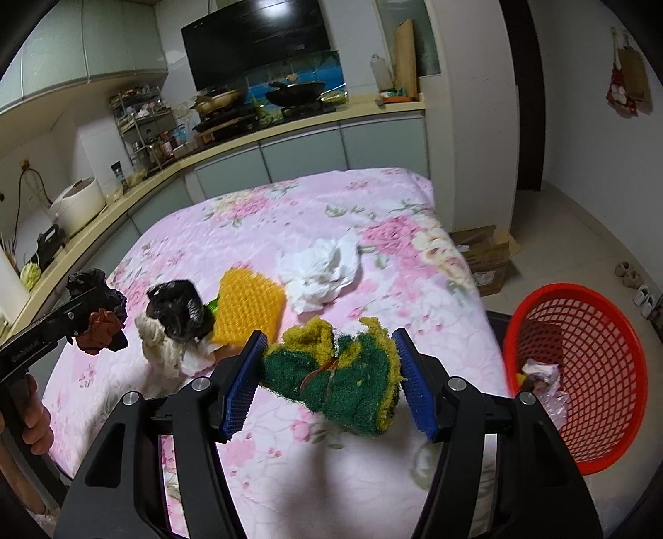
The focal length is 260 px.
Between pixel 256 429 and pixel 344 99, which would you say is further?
pixel 344 99

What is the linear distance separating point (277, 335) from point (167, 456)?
0.504ft

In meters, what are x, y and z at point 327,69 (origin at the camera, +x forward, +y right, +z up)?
(1.171, -0.010, 1.218)

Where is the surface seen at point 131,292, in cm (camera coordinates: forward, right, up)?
(33.6, -33.6, -3.5)

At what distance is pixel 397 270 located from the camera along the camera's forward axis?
9.55 inches

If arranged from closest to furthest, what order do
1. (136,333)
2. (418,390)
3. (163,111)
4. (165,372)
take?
(418,390) → (165,372) → (136,333) → (163,111)

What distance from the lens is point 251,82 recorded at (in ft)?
3.941

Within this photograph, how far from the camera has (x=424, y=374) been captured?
0.078 metres

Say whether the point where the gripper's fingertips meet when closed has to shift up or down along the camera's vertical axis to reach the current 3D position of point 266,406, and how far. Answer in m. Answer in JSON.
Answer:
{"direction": "down", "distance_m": 0.064}

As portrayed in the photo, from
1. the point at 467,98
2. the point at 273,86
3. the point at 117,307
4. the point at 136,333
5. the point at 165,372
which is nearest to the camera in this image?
the point at 117,307

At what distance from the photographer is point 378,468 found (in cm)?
11.8

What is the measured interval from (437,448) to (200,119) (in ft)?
6.084

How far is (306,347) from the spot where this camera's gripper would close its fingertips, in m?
0.033

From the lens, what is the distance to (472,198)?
34.45 inches

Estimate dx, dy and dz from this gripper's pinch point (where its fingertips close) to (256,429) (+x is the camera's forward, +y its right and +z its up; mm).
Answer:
(24, -54, -76)

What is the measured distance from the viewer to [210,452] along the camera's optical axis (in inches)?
1.82

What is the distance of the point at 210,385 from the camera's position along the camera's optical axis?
7.1cm

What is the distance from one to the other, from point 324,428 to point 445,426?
113mm

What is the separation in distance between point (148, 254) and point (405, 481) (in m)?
0.545

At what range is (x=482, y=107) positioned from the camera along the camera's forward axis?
2.083ft

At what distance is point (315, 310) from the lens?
0.741ft

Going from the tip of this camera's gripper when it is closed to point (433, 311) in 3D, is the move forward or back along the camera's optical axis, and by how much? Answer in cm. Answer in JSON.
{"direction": "forward", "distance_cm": 6.8}

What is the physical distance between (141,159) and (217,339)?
1505 mm

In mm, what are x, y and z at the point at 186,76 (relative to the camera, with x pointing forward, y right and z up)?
(1088, -929, 1270)

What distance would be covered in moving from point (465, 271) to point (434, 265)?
3.7cm

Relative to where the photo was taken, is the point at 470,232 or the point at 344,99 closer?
the point at 470,232

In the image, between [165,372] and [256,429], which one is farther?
[165,372]
